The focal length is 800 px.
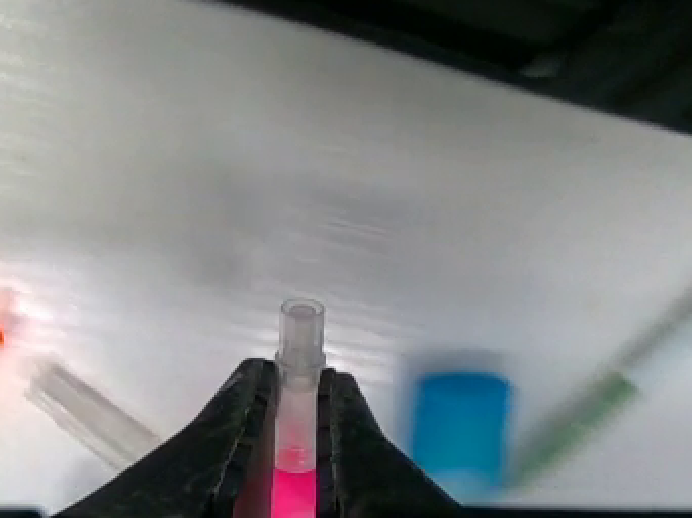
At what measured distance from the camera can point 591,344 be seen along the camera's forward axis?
21.4 centimetres

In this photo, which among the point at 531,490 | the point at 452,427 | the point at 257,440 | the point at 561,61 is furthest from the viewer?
the point at 531,490

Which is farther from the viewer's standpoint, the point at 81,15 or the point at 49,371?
the point at 49,371

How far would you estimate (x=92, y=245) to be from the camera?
17.1 cm

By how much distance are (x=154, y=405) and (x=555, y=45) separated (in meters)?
0.119

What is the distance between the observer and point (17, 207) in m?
0.165

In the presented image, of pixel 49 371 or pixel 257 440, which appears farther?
pixel 49 371

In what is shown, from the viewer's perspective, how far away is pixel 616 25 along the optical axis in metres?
0.134

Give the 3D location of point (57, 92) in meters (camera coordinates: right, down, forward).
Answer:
(-0.058, -0.033, 0.159)

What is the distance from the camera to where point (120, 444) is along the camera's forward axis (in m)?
0.189

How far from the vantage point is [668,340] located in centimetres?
22.0

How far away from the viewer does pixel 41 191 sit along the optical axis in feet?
0.541

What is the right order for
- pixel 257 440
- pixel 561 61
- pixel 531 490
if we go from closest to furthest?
pixel 257 440 → pixel 561 61 → pixel 531 490

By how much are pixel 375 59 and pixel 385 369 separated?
76 millimetres

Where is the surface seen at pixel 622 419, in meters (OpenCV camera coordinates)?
(0.079, 0.046, 0.226)

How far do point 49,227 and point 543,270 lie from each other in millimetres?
118

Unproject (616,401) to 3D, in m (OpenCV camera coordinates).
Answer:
(0.075, 0.040, 0.222)

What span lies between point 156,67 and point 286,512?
0.108 meters

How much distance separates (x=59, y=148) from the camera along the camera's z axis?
0.535 ft

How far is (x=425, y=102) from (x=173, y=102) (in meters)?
0.055

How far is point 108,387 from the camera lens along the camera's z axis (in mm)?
183

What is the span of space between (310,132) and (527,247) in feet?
0.206
